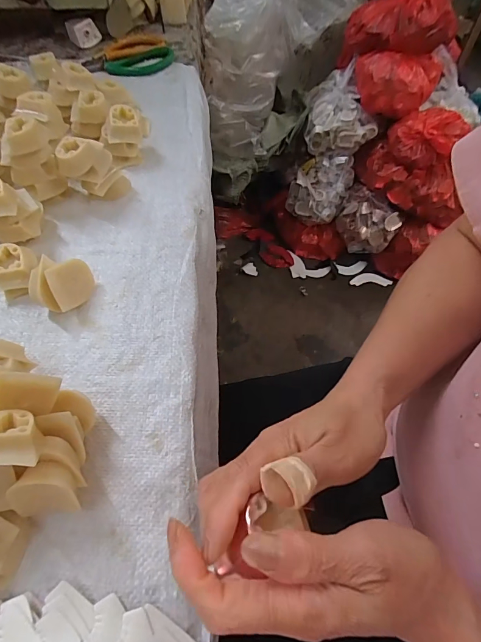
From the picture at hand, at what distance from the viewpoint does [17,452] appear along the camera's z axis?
0.20m

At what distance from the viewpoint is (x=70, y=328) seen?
32.5cm

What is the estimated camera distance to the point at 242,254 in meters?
1.30

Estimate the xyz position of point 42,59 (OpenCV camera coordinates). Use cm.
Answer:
(-25.1, -32.7, 46.2)

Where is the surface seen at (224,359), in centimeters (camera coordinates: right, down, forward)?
(-5.2, 11.9, 108.6)

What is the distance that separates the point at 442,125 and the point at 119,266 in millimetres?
1065

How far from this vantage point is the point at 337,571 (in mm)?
147

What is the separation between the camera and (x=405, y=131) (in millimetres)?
1042

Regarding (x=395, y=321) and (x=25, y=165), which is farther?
(x=25, y=165)

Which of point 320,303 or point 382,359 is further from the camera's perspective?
point 320,303

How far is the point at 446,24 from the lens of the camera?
1032 millimetres

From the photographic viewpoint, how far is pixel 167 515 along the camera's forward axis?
0.818 ft

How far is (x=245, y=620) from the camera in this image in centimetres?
14.0

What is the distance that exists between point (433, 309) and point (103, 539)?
283 mm

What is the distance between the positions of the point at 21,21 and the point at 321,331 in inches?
38.76

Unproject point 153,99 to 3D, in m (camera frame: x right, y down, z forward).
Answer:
(-0.119, -0.295, 0.497)

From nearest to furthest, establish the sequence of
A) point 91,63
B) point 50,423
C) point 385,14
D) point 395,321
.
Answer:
point 50,423 → point 395,321 → point 91,63 → point 385,14

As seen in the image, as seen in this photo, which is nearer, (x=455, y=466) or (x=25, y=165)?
(x=455, y=466)

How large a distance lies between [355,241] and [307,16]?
66.2 centimetres

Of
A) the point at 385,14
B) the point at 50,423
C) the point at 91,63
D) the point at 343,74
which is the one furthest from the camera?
the point at 343,74

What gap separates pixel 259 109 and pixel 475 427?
3.561 ft

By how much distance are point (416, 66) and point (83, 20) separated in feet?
2.91

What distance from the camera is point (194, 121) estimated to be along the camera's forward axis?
475 mm
